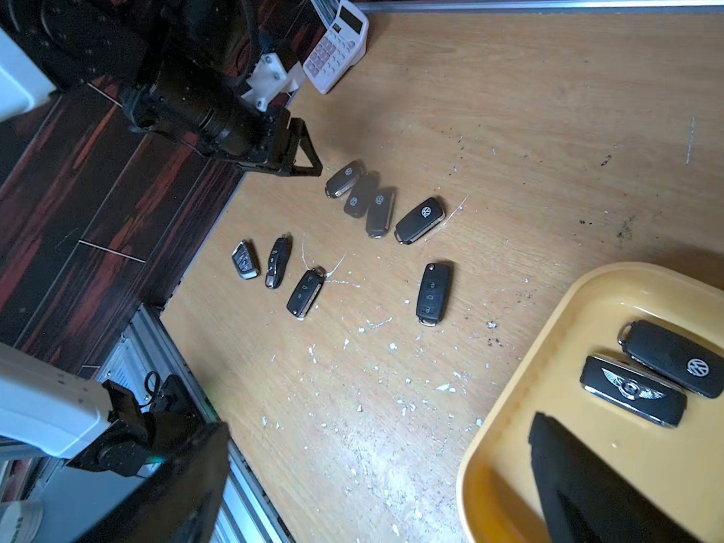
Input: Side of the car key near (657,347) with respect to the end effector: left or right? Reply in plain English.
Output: Pretty sure it's right.
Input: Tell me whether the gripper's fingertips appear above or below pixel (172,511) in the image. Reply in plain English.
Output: In the image, the gripper's fingertips are above pixel (172,511).
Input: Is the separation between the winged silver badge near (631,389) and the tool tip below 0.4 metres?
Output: yes
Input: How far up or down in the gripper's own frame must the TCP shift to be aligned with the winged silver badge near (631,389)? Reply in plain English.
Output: The gripper should go 0.119 metres down.
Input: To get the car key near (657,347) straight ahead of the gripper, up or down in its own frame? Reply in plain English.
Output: Go down.
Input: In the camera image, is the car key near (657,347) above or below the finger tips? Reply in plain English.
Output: The car key near (657,347) appears above the finger tips in the camera image.
